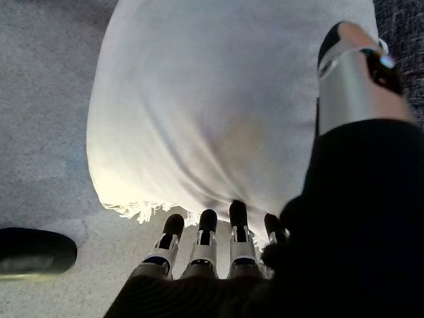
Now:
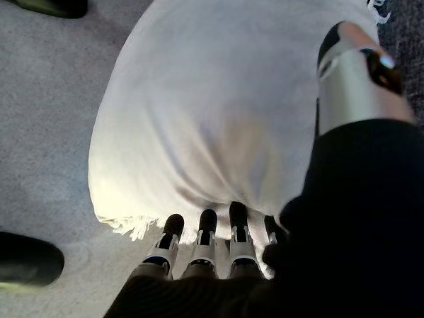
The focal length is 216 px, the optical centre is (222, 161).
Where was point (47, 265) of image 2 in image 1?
[61, 255]
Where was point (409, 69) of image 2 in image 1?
[405, 44]
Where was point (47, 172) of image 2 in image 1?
[47, 166]
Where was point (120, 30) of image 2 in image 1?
[100, 8]
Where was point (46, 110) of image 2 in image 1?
[35, 103]
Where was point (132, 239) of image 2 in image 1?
[140, 222]
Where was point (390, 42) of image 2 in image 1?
[386, 15]
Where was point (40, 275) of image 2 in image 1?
[56, 264]
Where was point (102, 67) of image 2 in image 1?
[85, 51]
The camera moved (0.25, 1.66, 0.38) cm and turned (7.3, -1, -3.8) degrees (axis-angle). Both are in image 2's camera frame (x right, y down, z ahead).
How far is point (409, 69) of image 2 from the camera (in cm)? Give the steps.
In image 1: (405, 44)
Lens distortion: small
With the camera's turn undone = (405, 44) rotated by (-7.3, 1, 3.8) degrees = (408, 88)
Parallax in y = 88 - 69 = 19 px
Pixels from centre = 88 - 161 = -73 px
Depth = (focal length * move down - pixels from centre * move ahead) / parallax = (216 * 1.66 - (-73) * 0.38) / 19 = (358.56 - (-27.74)) / 19 = 386.3 / 19 = 20.3 cm
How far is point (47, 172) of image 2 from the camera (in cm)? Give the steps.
In image 1: (47, 166)
Lens distortion: small
With the camera's turn undone = (47, 166) rotated by (-7.3, 1, 3.8) degrees = (51, 182)
Parallax in y = 182 - 172 = 10 px
Pixels from centre = 182 - 161 = 21 px
Depth = (focal length * move down - pixels from centre * move ahead) / parallax = (216 * 1.66 - 21 * 0.38) / 10 = (358.56 - 7.98) / 10 = 350.58 / 10 = 35.1 cm
